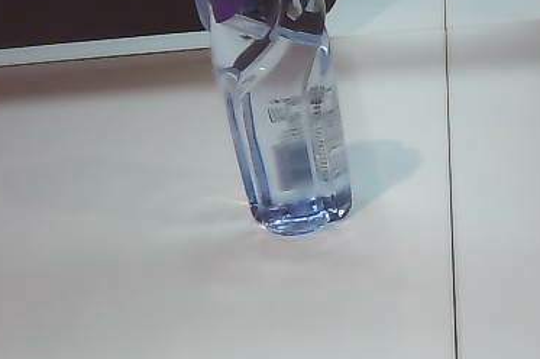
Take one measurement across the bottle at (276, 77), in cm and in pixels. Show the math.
Real size ≈ 5.9 cm
Edge pixels: (219, 85), (332, 71)
Size in the image = √((332 − 219)² + (85 − 71)²) = 114 px
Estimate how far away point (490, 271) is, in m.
0.33
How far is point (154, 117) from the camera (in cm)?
54.7
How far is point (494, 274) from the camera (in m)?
0.33
